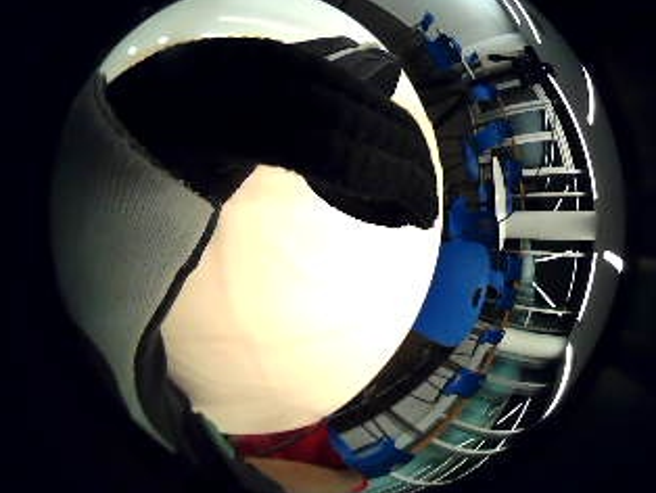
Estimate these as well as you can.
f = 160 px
Operator: Estimate the camera's range to point (239, 316).
[A] 0.274 m [B] 0.057 m [C] 0.096 m [D] 0.162 m
Robot: D
Operator: Determine the distance from point (285, 260) to point (260, 201).
[A] 0.110 m [B] 0.172 m [C] 0.070 m [D] 0.045 m
Robot: C
Operator: Which of point (260, 201) and point (285, 260) is at the greater distance from the camera?
[A] point (260, 201) [B] point (285, 260)
Robot: B
Operator: Check if point (423, 326) is closer to camera than point (385, 241).
[A] No [B] Yes
Robot: A
Operator: Please identify which of point (326, 228) and point (433, 329) is nearest the camera.
[A] point (433, 329) [B] point (326, 228)
Robot: B
Operator: Estimate the distance that separates point (433, 329) and point (385, 241).
[A] 1.208 m [B] 0.630 m [C] 2.313 m [D] 4.429 m
Robot: B
